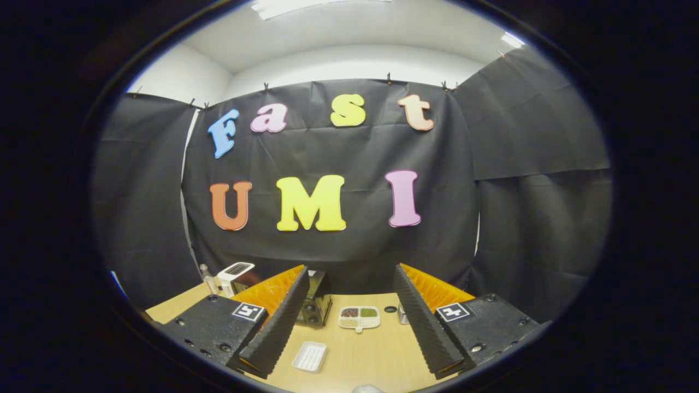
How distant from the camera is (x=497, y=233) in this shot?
62.3 centimetres

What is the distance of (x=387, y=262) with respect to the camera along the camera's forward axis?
2.651ft

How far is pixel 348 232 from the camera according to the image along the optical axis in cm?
82.6

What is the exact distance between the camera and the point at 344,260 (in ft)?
2.630

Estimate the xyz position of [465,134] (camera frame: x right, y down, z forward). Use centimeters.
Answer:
(65.5, -43.7, 81.3)

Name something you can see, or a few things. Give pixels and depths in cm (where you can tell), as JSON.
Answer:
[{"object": "tabletop", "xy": [377, 354]}, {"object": "toaster oven", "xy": [314, 305], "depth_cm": 42.6}]

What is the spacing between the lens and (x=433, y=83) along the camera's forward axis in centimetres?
84.5

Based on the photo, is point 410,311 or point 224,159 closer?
point 410,311

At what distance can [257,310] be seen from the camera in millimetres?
62

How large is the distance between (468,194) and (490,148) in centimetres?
31.7

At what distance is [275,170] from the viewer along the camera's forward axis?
0.852 m

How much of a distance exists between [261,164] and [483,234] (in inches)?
50.06

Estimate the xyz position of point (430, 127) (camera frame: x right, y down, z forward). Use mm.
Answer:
(417, -454, 830)

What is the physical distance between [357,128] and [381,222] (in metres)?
0.564

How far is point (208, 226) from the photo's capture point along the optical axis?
2.575 feet

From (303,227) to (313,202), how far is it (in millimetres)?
147

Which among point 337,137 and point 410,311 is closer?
point 410,311

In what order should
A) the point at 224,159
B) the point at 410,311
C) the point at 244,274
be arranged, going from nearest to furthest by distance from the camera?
the point at 410,311 < the point at 244,274 < the point at 224,159
